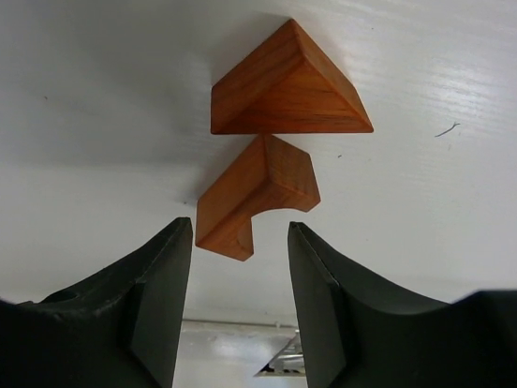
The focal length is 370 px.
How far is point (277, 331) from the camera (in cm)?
33.2
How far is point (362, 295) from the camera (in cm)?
7.0
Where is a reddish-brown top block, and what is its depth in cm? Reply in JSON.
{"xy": [286, 88], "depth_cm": 11.7}
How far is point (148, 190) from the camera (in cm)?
19.2
